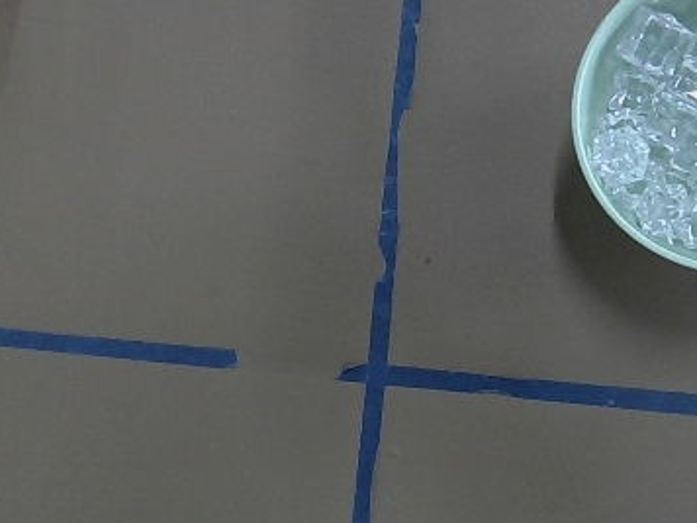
### At what distance from the camera does pixel column 89, row 347 appear? In inches, please. Round it. Answer in JSON.
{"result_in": 19}

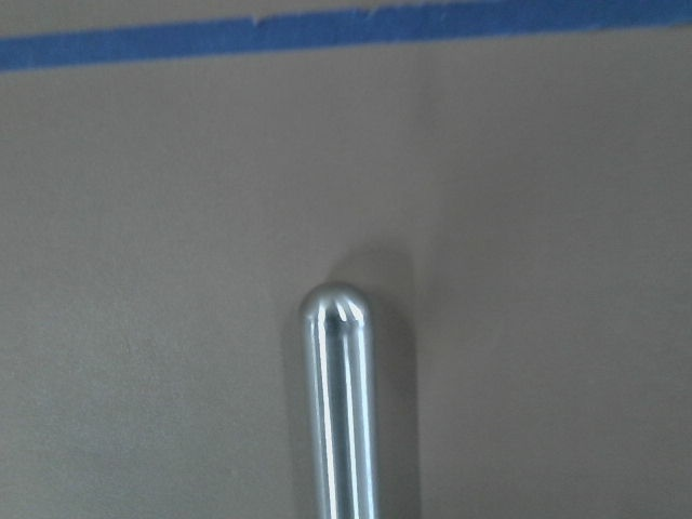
### At what distance from the camera does pixel column 262, row 298 appear? In inches, please. Round it. Answer in JSON.
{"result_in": 7}

